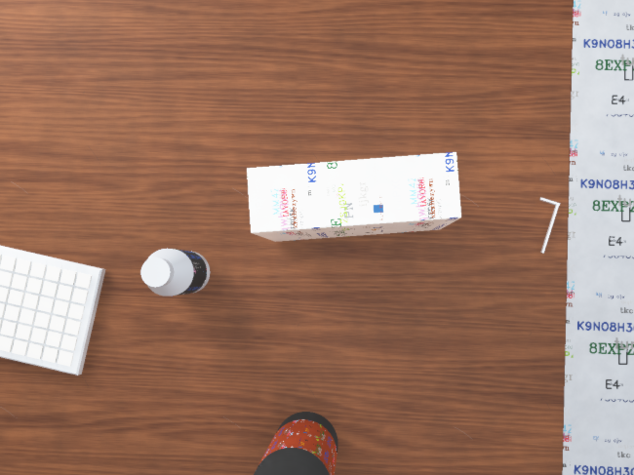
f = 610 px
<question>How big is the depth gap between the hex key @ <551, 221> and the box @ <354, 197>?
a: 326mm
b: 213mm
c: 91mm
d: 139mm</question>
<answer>d</answer>
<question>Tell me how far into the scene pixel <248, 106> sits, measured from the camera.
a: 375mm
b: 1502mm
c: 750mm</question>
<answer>c</answer>
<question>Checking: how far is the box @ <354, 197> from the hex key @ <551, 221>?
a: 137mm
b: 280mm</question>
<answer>b</answer>
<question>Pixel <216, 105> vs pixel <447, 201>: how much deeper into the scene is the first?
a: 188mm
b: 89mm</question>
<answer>a</answer>
